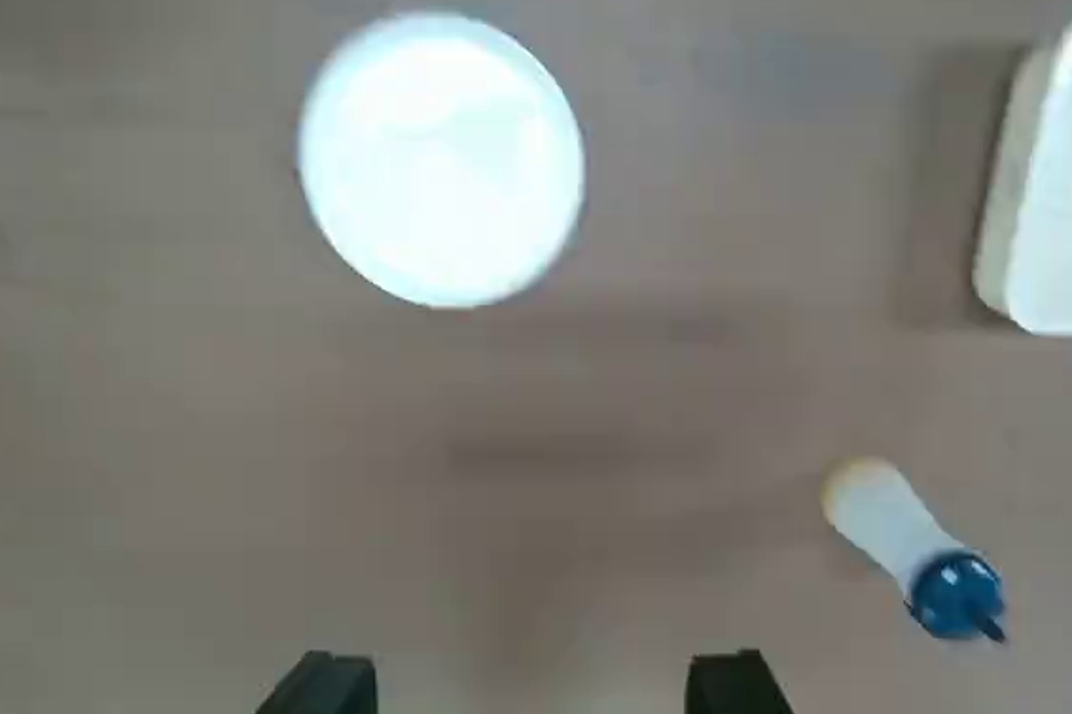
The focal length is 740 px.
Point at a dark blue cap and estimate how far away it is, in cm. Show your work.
Location: (959, 605)
Opposite edges: (911, 595), (1002, 595)
Size in the image = 1002 − 911 = 91 px
True size ≈ 5.6 cm
Depth = focal length × true size / size in the image = 740 × 5.6 / 91 = 45.5 cm
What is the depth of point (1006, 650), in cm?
68.8
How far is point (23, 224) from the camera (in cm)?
50.1
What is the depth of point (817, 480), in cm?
61.2
